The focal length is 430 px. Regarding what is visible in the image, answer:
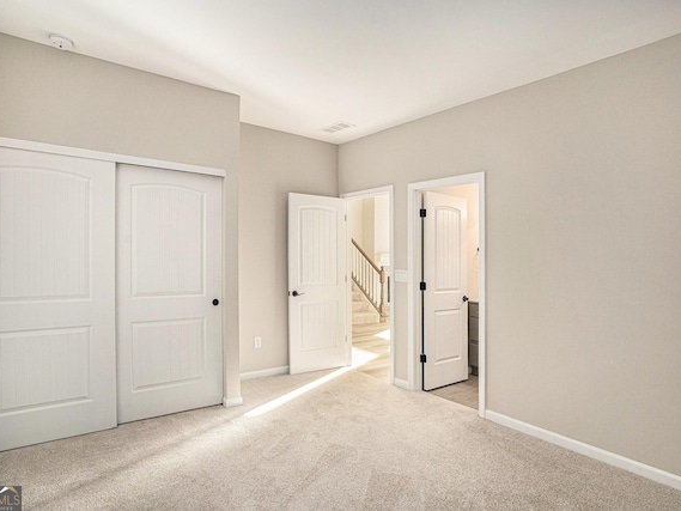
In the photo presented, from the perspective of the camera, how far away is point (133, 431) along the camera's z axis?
317 cm

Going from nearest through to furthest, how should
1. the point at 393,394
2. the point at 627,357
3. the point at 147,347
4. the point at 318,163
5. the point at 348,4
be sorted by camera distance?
the point at 348,4
the point at 627,357
the point at 147,347
the point at 393,394
the point at 318,163

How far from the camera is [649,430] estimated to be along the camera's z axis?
2749 millimetres

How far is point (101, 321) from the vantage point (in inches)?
124

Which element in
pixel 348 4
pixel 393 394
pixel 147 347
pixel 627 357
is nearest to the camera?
pixel 348 4

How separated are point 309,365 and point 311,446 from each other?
196 centimetres

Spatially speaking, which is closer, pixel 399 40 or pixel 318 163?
pixel 399 40

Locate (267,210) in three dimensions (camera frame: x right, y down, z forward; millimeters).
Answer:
(-813, -505, 4737)

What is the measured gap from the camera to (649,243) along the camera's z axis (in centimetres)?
276

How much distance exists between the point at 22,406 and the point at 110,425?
1.97 feet

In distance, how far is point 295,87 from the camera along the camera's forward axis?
3.58 metres

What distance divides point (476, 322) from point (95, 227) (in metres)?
3.91

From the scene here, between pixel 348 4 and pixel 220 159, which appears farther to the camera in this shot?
pixel 220 159

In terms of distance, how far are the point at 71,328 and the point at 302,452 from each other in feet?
6.14

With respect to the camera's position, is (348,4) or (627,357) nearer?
(348,4)

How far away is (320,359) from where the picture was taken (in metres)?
5.04

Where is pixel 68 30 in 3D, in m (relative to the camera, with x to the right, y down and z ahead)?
(-1.75, -1.45, 2.71)

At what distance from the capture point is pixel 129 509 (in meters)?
2.21

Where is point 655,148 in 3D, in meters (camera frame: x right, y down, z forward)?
(1.97, -0.67, 2.73)

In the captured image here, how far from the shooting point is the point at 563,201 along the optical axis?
3176 mm

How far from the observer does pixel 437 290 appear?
4.49m

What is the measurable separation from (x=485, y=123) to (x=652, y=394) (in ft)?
7.63

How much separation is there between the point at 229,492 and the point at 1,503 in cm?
119
